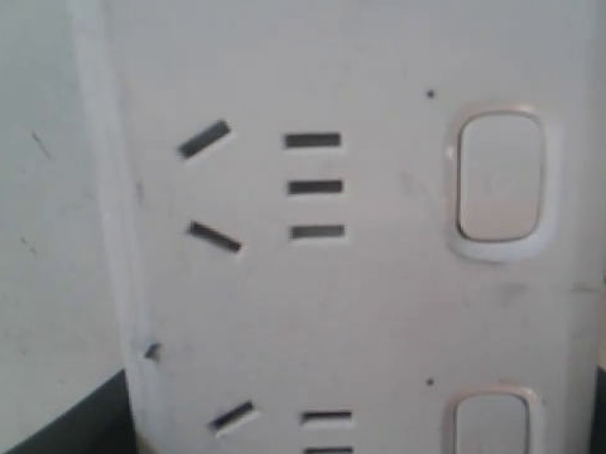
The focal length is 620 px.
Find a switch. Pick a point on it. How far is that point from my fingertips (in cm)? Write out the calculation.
Where the fingertips would meet: at (365, 398), depth ≈ 12.0 cm
Switch: at (500, 165), depth ≈ 7.3 cm
Ahead = object depth - fingertip depth = 7.3 - 12.0 = -4.7 cm
Right of the fingertips ≈ 1.5 cm
Down from the fingertips ≈ -4.0 cm
Straight-line distance = √(ahead² + right² + down²) = √((-4.7)² + 1.5² + (-4.0)²) = 6.4 cm
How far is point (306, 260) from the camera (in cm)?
7.6
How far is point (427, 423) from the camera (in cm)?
8.3
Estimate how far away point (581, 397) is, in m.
0.085
